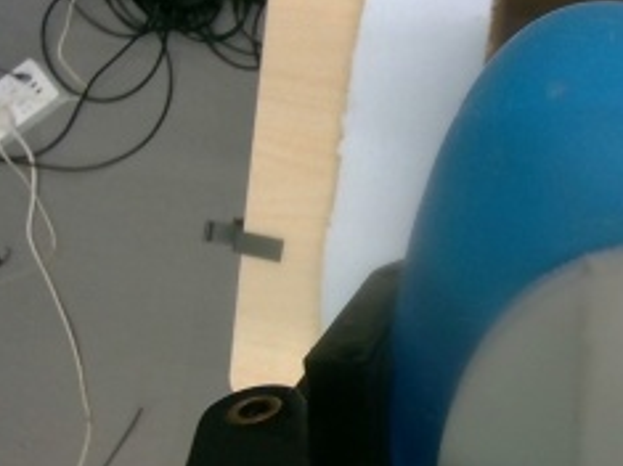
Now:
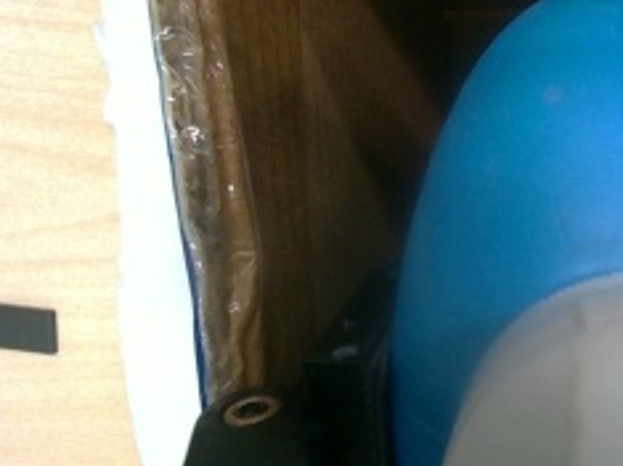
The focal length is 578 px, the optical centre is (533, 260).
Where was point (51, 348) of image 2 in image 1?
[278, 260]
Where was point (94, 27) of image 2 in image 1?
[333, 110]
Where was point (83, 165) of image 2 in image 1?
[314, 171]
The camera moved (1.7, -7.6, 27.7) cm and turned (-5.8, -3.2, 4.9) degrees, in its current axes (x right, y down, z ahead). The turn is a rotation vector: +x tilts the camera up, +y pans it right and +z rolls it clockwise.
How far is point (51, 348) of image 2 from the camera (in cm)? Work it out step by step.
In image 1: (278, 260)
Lens distortion: small
With the camera's turn undone = (278, 260) rotated by (5.8, 3.2, -4.9) degrees = (313, 222)
Shift in x = 313 - 51 = 262 px
Pixels from centre = 313 - 533 = -220 px
Depth = (focal length × move right - pixels from centre × move ahead) / shift = (578 × 1.7 - (-220) × 27.7) / 262 = (982.6 - (-6094)) / 262 = 7076.6 / 262 = 27.0 cm
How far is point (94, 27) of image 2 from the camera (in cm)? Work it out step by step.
In image 1: (333, 110)
Lens distortion: small
With the camera's turn undone = (333, 110) rotated by (5.8, 3.2, -4.9) degrees = (348, 66)
Shift in x = 348 - 94 = 254 px
Pixels from centre = 348 - 533 = -185 px
Depth = (focal length × move right - pixels from centre × move ahead) / shift = (578 × 1.7 - (-185) × 27.7) / 254 = (982.6 - (-5124.5)) / 254 = 6107.1 / 254 = 24.0 cm
